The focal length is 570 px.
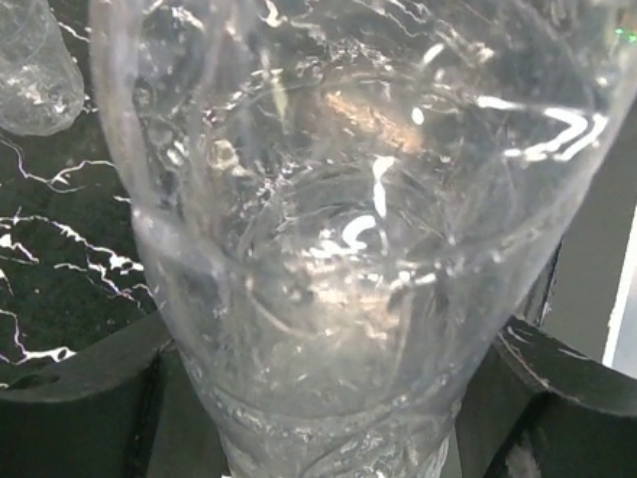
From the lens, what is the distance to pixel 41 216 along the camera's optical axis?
1.257 ft

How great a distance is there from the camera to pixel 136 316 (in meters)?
0.380

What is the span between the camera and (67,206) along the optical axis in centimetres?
38.7

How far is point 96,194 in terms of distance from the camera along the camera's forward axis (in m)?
0.392

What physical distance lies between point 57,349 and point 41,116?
14.9cm

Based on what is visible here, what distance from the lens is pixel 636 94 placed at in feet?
1.559

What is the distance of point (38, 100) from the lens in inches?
13.72

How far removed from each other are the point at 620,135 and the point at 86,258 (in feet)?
1.441

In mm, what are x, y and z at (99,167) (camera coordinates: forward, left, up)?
(396, 151, 50)

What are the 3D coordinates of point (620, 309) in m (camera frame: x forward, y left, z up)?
(0.442, -0.243, -0.057)

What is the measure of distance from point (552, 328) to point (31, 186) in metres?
0.388

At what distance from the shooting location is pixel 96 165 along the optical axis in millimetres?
396

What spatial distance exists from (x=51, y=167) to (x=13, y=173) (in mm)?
23

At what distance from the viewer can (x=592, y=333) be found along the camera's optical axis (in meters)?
0.432

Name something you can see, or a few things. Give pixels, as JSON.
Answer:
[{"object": "clear ribbed bottle", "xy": [366, 220]}]

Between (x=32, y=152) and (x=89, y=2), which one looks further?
(x=89, y=2)
